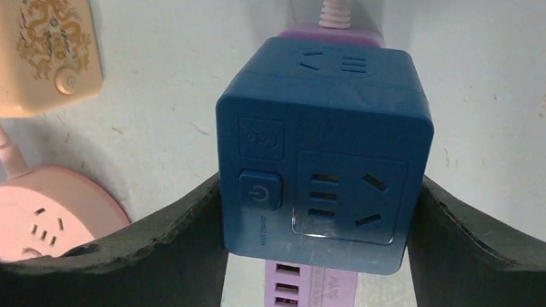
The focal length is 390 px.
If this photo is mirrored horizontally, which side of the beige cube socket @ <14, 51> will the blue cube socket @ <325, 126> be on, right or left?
left

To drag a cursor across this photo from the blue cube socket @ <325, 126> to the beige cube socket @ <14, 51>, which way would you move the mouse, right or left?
left

